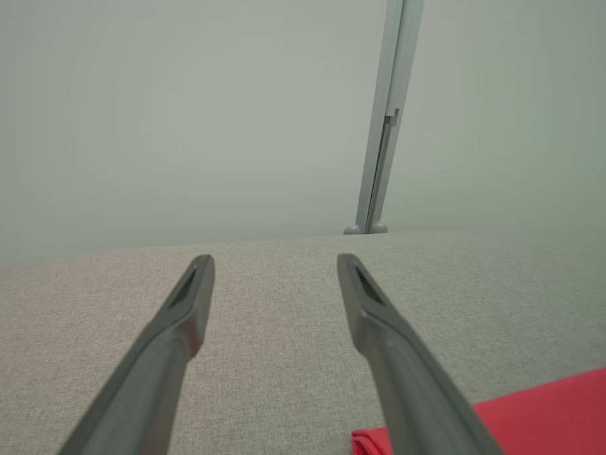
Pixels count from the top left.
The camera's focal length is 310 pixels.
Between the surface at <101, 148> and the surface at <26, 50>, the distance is 19.6 cm.
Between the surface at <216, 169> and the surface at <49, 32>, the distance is 36.2 cm.
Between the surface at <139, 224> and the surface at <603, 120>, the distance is 113.6 cm.
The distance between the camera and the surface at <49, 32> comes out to 49.0 cm.
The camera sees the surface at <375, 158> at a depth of 71.5 cm.
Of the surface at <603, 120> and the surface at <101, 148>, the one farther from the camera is the surface at <603, 120>.
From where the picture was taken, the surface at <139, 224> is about 66.8 cm away.
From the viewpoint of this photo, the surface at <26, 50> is 49.3 cm away.
